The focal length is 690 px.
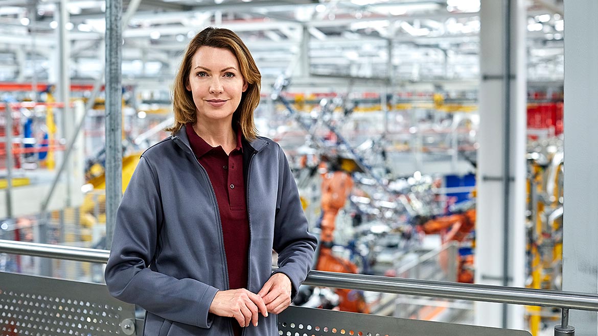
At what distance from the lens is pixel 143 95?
15.6 metres

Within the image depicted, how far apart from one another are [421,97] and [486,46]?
8984 mm

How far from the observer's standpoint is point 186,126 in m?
1.76

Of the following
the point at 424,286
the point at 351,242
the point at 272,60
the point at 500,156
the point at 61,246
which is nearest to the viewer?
the point at 424,286

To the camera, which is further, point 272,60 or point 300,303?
point 272,60

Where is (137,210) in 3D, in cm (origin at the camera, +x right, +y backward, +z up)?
(-39, -165, -10)

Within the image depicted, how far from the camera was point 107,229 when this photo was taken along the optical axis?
2.81 metres

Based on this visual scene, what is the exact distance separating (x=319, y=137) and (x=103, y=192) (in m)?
3.08

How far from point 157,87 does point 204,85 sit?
11.0 m

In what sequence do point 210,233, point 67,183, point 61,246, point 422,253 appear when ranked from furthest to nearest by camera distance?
point 422,253, point 67,183, point 61,246, point 210,233

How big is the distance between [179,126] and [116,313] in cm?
90

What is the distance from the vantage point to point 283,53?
18.5 metres

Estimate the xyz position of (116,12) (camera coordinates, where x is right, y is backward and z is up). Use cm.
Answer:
(-70, -263, 60)

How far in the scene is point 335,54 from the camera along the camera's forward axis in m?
18.0

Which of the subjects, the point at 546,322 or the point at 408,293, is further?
the point at 546,322

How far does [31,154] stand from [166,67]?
806 cm

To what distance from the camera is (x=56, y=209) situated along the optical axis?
7684 millimetres

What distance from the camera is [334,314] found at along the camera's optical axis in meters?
2.10

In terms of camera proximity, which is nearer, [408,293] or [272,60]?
[408,293]

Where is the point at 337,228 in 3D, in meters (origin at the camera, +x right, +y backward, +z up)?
(0.51, -9.16, -0.81)

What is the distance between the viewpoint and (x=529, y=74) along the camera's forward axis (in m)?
20.2

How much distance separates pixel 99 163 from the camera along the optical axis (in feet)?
33.7

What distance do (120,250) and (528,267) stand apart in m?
7.92
